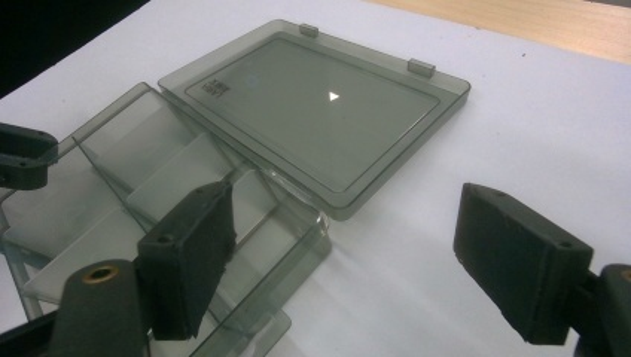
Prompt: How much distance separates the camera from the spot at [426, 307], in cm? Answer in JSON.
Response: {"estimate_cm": 15.9}

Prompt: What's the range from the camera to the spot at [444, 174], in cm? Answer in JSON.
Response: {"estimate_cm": 19.7}

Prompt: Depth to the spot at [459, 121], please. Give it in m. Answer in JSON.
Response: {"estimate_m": 0.216}

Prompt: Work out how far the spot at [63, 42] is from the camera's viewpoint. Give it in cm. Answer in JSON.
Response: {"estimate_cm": 55.7}

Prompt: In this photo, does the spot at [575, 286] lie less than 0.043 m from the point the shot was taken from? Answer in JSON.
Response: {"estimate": false}

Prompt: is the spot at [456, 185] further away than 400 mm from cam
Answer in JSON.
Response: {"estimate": false}

